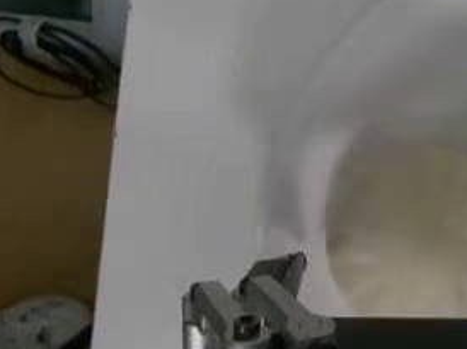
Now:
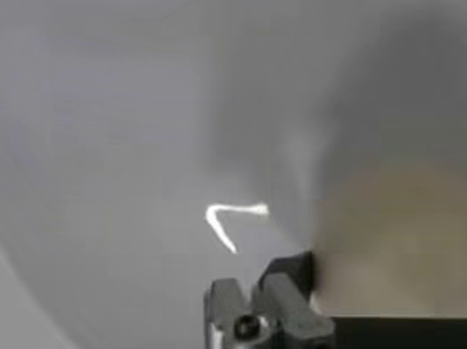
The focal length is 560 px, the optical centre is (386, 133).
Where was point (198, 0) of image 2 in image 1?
[460, 202]
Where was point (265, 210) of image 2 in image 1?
out of view
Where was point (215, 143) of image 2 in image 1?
hidden
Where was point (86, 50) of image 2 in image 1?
[360, 236]
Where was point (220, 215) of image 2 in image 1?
out of view
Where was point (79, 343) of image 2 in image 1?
out of view
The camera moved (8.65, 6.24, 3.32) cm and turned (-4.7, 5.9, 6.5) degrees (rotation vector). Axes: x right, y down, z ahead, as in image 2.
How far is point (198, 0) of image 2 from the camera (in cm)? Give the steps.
In image 1: (460, 202)
Lens distortion: small
With the camera's turn undone = (460, 202) rotated by (4.7, -5.9, -6.5) degrees = (406, 150)
Shift in x = 406 - 198 = 208 px
Pixels from centre = 406 - 386 = 20 px
Depth = (focal length × move right - pixels from centre × move ahead) / shift = (560 × 8.65 - 20 × 3.32) / 208 = (4844 - 66.4) / 208 = 4777.6 / 208 = 23.0 cm
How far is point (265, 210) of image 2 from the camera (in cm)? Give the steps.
In image 1: out of view, so can't triangulate
Depth ≈ 23.9 cm
